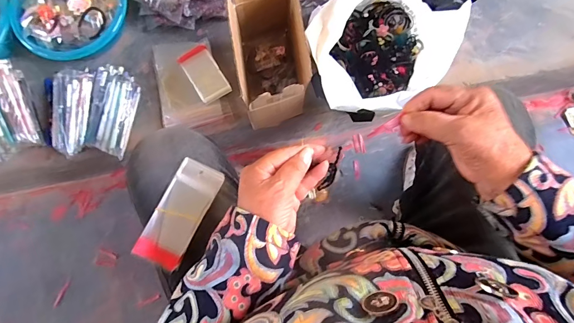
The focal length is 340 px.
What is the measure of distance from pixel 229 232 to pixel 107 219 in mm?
698

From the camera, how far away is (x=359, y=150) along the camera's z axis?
0.872 meters

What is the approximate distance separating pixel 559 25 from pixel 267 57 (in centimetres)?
65.5

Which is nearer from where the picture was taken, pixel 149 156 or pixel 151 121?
pixel 149 156

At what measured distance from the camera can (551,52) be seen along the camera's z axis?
737 mm

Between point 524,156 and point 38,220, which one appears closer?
point 524,156

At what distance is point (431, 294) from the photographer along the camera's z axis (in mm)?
234

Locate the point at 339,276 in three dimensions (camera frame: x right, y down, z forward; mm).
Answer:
(41, 90, 266)

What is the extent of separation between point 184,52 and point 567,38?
2.745ft

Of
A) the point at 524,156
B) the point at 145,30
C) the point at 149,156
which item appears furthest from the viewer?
the point at 145,30

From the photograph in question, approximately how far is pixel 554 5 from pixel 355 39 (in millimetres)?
465

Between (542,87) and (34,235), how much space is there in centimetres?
131.1

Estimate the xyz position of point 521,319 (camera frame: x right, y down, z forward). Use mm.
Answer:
(135, 91, 194)

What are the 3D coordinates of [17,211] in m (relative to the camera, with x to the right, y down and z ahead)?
(-0.688, 0.127, 0.864)

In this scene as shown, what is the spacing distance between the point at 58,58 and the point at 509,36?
954mm

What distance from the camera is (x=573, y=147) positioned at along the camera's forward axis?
0.903m

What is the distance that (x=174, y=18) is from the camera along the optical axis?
69.9 cm

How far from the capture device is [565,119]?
35.57 inches

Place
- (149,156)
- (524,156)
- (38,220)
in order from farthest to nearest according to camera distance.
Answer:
(38,220), (149,156), (524,156)

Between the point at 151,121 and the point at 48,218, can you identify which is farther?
the point at 48,218

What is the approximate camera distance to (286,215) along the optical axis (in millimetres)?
307

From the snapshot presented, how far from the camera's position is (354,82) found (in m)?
0.678

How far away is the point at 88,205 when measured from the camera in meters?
0.862
